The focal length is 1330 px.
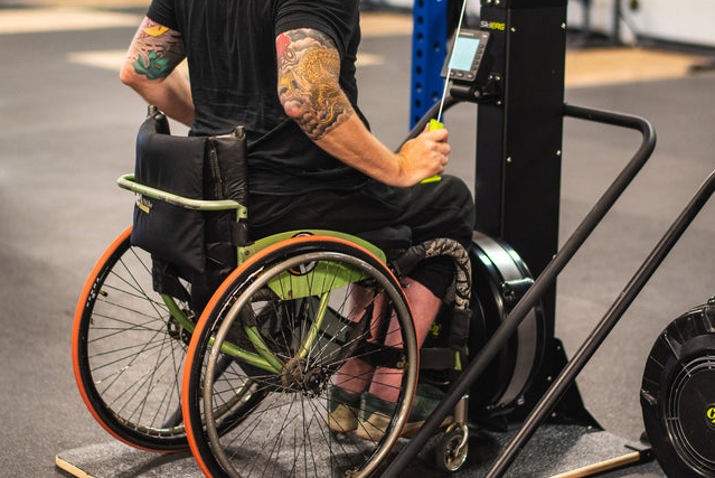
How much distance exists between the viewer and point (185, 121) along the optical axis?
329cm

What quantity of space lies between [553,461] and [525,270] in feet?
1.59

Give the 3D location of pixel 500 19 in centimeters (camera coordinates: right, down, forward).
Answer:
(35, -54, 324)

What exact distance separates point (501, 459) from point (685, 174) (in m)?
4.38

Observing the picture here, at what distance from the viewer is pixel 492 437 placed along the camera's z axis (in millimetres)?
3502

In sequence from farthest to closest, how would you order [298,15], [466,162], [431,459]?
[466,162]
[431,459]
[298,15]

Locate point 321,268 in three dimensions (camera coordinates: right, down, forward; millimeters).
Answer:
(-77, 63, 2863)

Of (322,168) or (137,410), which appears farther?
(137,410)

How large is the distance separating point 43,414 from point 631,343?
1.90 m

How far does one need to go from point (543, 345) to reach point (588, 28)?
8943 millimetres

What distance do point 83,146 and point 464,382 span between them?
15.8ft

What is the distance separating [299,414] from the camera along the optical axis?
3.62 m

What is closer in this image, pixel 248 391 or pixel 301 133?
pixel 301 133

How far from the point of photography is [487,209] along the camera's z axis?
3421mm

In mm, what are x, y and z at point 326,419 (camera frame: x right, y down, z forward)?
(-81, 468, 3466)

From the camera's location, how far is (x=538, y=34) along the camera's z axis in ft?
10.8

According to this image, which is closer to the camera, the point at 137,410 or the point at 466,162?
the point at 137,410

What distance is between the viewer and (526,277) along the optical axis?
333 cm

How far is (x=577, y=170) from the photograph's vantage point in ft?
22.8

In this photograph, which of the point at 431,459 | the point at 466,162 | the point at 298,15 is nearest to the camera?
the point at 298,15

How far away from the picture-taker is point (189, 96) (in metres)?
3.21

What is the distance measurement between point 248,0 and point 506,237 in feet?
3.30

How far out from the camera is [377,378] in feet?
10.5
